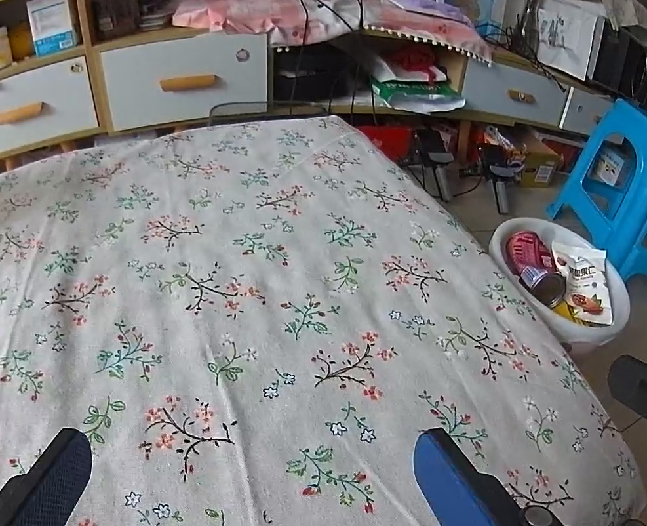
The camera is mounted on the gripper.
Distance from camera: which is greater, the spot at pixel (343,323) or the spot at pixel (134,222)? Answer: spot at pixel (134,222)
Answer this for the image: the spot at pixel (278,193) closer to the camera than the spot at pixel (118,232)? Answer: no
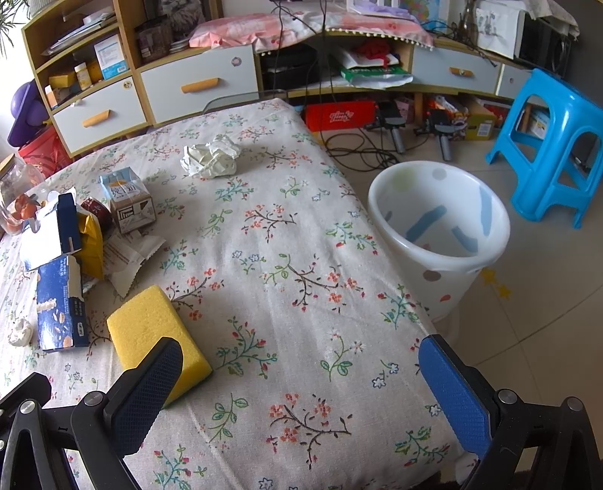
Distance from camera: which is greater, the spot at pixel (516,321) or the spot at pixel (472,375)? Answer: spot at pixel (516,321)
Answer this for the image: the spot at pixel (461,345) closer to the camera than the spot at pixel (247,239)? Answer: no
